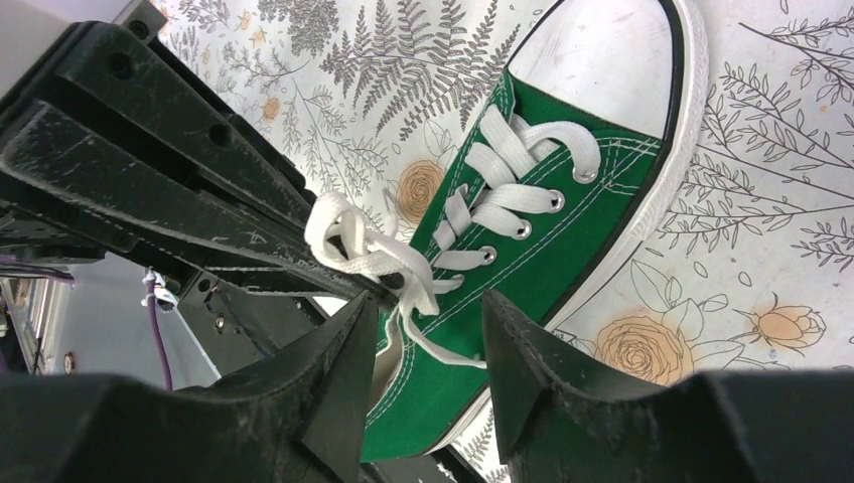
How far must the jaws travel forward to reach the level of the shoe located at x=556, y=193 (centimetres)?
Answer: Approximately 4.5 cm.
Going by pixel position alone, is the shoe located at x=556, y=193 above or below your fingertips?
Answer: Above.
